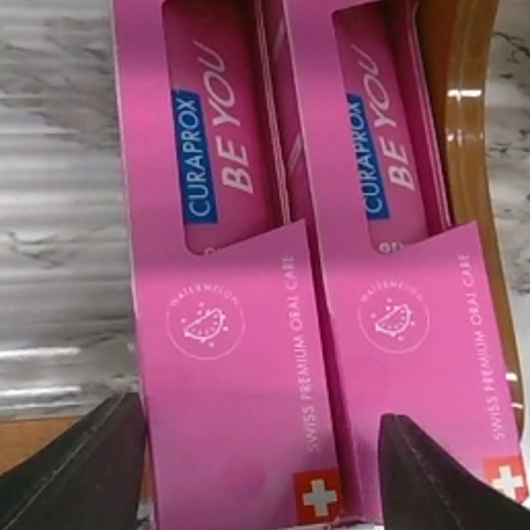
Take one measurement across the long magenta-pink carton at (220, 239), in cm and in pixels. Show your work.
True size ≈ 3.6 cm
Edges: (133, 249), (304, 231)
Apparent size = √((304 − 133)² + (249 − 231)²) = 172 px
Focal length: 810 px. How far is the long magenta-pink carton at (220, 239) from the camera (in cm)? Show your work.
Distance from the camera = focal length × true size / apparent size = 810 × 3.6 / 172 = 17.0 cm
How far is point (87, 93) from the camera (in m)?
0.225
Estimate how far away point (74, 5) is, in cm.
23.1
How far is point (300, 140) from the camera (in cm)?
17.5
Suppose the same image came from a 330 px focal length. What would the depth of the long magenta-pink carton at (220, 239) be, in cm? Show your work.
Distance from the camera = focal length × true size / apparent size = 330 × 3.6 / 172 = 6.9 cm
